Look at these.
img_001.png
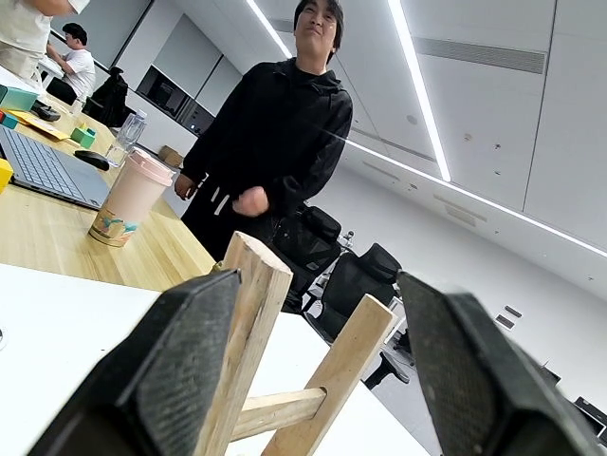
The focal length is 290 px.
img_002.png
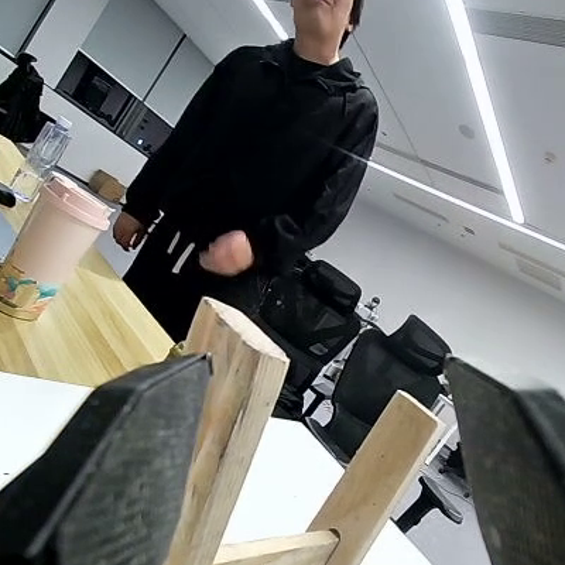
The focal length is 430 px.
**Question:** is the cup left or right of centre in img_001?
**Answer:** left

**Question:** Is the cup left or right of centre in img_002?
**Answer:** left

